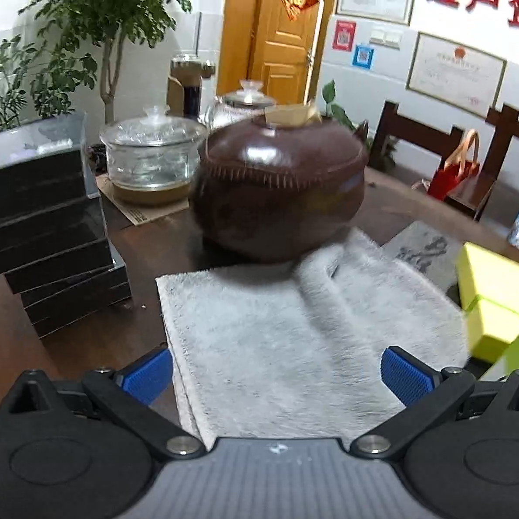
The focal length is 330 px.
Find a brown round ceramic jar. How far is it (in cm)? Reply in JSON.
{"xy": [279, 187], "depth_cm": 26.6}
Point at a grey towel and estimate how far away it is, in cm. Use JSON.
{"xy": [294, 331], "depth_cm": 27.5}
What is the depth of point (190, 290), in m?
0.299
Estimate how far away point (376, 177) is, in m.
0.641
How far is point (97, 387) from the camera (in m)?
0.078
